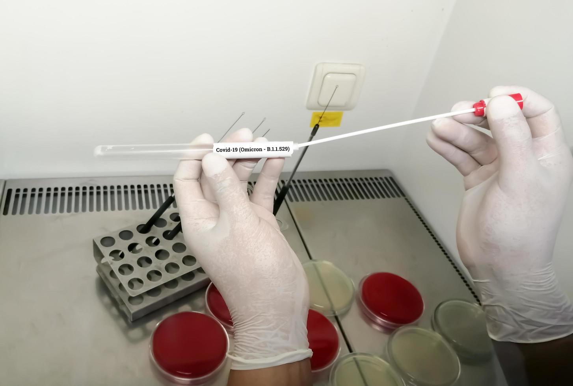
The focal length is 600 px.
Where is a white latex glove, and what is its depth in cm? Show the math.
Location: (244, 254)
Endpoints: (203, 134), (282, 362)
Span in the image = √((282 - 203)² + (362 - 134)²) = 241 px
Real span ≈ 20.8 cm
Distance = focal length × real span / span in the image = 600 × 20.8 / 241 = 51.8 cm
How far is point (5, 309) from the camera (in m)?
0.563
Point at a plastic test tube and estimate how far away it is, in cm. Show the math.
Location: (199, 151)
Endpoints: (94, 153), (296, 147)
Span in the image = √((296 - 94)² + (153 - 147)²) = 202 px
Real span ≈ 17.7 cm
Distance = focal length × real span / span in the image = 600 × 17.7 / 202 = 52.6 cm
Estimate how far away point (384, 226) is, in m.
0.768
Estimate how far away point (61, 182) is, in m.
0.697
